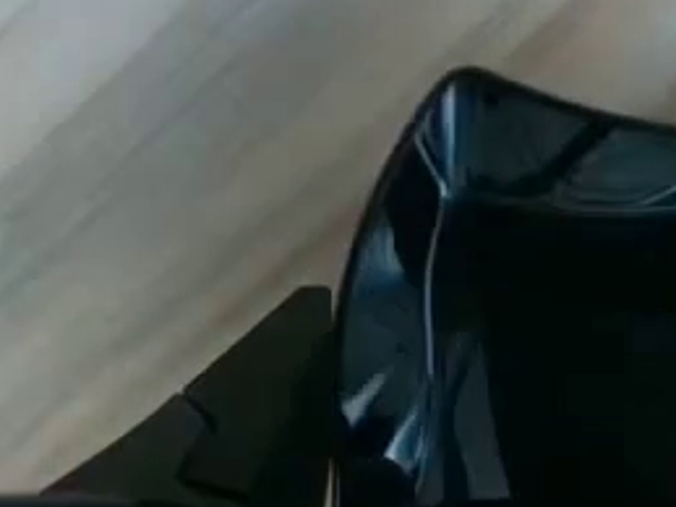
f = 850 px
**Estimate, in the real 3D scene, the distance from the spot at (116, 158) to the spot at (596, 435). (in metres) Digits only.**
0.075

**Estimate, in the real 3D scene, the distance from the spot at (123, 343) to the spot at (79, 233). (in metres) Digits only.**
0.018

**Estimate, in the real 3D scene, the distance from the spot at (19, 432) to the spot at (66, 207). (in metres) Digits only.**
0.036

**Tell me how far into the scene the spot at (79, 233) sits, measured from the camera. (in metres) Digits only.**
0.122

